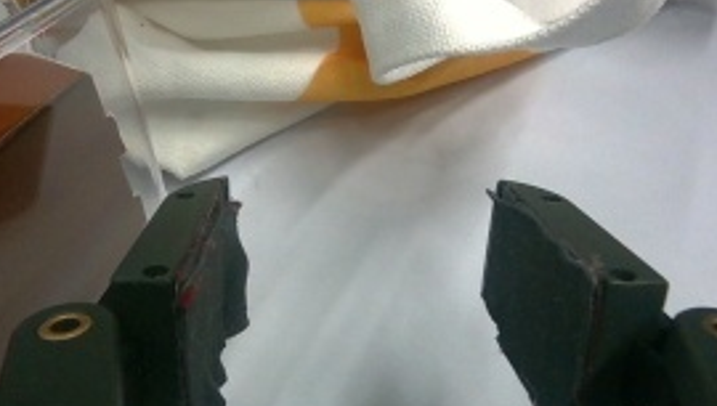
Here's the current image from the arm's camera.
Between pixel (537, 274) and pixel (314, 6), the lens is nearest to pixel (537, 274).
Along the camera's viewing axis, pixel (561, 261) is 80 millimetres out.
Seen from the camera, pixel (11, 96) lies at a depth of 92 millimetres.
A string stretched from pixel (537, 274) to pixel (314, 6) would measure 110 millimetres.
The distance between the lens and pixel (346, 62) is 161 millimetres.
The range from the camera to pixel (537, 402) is 87 millimetres.
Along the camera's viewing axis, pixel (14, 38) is 73 millimetres out.
